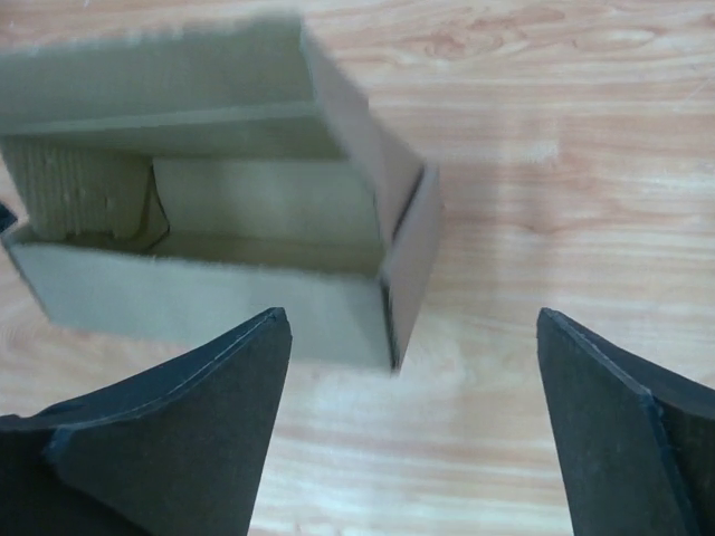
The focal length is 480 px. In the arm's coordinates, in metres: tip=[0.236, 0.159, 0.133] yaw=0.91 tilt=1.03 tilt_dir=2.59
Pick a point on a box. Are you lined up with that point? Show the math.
Box: pixel (228, 198)
Going straight down, the gripper lands at: (447, 329)
Error right in the picture ≈ -0.123 m
Error up in the picture ≈ 0.077 m
Picture right, in the arm's axes = (cos(yaw), sin(yaw)) = (cos(0.91), sin(0.91)) = (0.614, 0.790)
Picture up, in the arm's axes = (-sin(yaw), cos(yaw)) = (-0.790, 0.614)
Move = error right × picture right + error up × picture up = -0.123 × (0.614, 0.790) + 0.077 × (-0.790, 0.614) = (-0.136, -0.050) m
Goal = tip + move = (0.236, 0.159) + (-0.136, -0.050) = (0.100, 0.109) m
Distance to move = √((-0.136)² + (-0.050)²) = 0.145 m
Lined up (within 0.02 m)? 0.145 ≥ 0.02, so no
